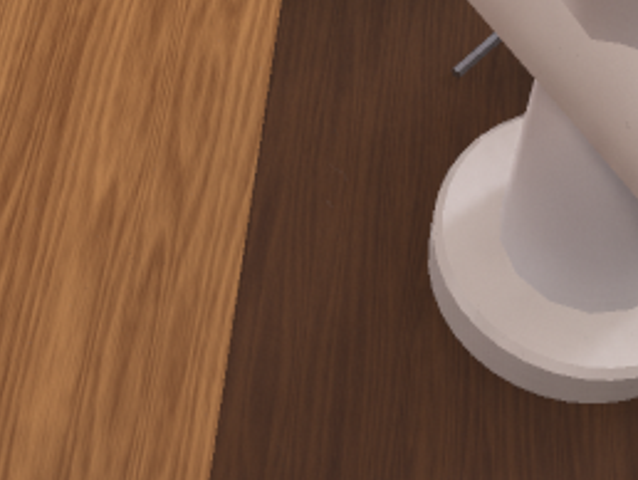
how far behind the spot at pixel (315, 139), depth-wise, is the spot at pixel (233, 87) (inches)? Number only. Answer: 34.0
For this image, determine the depth of the spot at pixel (75, 454). In inches, please. Number only. Answer: 46.8
What's the range from the camera to the spot at pixel (60, 397) (inches)? Number only. Answer: 48.0
